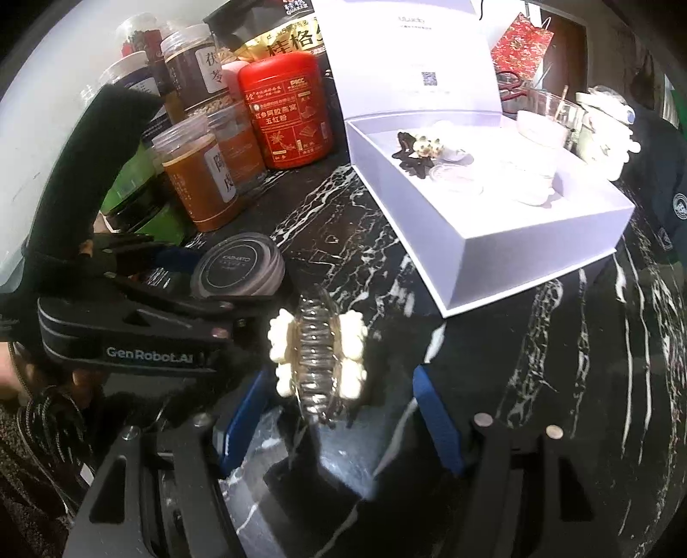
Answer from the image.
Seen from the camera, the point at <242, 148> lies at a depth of 25.4 cm.
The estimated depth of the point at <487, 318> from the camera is 14.4 cm.
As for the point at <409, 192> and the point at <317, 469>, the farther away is the point at <409, 192>.
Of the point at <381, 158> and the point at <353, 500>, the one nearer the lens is the point at <353, 500>.
